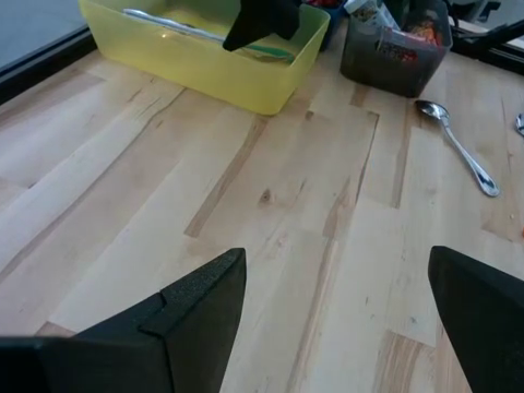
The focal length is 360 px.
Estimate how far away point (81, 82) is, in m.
0.387
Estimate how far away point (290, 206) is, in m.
0.331
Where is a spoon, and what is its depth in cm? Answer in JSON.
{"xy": [427, 107], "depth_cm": 47.9}
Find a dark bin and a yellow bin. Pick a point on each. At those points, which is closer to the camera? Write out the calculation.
Dark bin: at (371, 67), depth ≈ 48.3 cm
Yellow bin: at (254, 83), depth ≈ 38.2 cm
Compare the depths: 38.2 < 48.3
Answer: yellow bin
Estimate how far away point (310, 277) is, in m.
0.287
